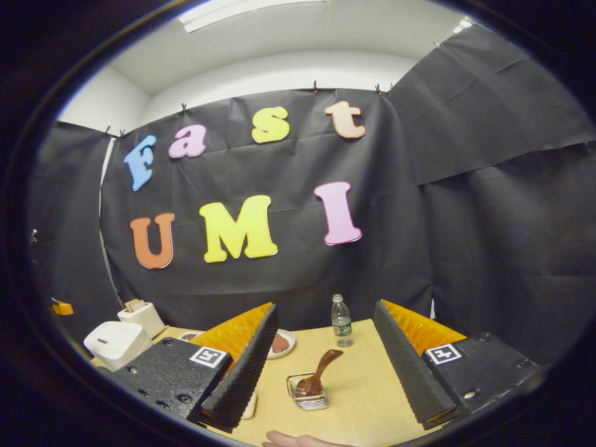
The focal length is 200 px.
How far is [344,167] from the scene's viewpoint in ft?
2.909

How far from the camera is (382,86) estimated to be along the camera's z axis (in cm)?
95.3

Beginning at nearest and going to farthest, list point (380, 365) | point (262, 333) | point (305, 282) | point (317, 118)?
point (262, 333) < point (380, 365) < point (305, 282) < point (317, 118)

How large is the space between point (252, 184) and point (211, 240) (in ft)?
1.155

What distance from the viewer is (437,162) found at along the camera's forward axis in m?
0.705

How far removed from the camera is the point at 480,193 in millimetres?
506

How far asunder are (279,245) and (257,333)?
779 millimetres

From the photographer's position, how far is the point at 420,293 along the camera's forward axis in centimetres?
84.3

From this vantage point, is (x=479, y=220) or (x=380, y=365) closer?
(x=380, y=365)

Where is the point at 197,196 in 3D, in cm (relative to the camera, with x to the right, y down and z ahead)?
(-49.5, -15.0, 88.5)

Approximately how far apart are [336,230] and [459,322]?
80.0 centimetres

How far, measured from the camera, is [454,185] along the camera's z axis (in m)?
0.638

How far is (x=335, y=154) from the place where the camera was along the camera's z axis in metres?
0.901

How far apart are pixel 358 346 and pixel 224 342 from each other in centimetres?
63.5

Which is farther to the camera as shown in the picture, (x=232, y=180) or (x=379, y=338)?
(x=232, y=180)

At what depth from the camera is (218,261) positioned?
865 millimetres

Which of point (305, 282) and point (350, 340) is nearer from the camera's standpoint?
point (350, 340)

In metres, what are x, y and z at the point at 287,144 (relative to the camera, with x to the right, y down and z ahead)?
(-0.059, -0.441, 0.914)

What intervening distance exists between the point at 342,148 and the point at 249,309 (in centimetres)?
97.7

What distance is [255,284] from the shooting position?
84.6cm

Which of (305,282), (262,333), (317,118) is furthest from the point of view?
(317,118)

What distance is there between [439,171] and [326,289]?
0.808 meters

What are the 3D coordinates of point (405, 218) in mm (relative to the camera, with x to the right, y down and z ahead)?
(513, -28, 862)
